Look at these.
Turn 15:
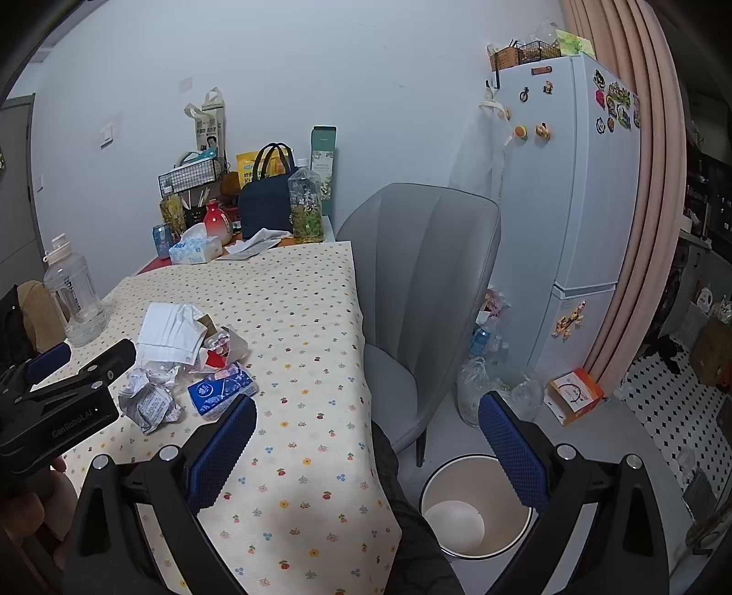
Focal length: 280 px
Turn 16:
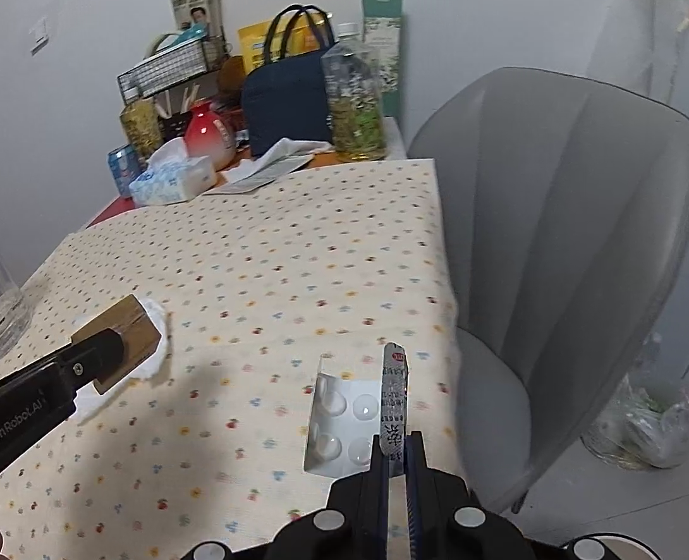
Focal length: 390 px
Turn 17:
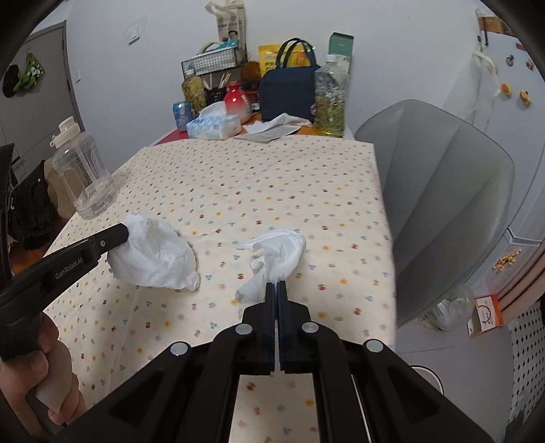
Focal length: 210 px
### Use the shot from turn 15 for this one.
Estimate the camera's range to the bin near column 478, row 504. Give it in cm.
57.2

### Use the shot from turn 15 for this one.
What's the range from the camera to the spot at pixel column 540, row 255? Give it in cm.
89.0

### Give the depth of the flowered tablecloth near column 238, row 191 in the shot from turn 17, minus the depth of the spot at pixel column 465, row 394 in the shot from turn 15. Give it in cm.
-68.5

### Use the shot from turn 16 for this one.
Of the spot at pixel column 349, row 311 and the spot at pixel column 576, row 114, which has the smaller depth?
spot at pixel column 349, row 311

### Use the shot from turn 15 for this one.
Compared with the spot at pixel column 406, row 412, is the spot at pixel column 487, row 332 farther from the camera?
yes

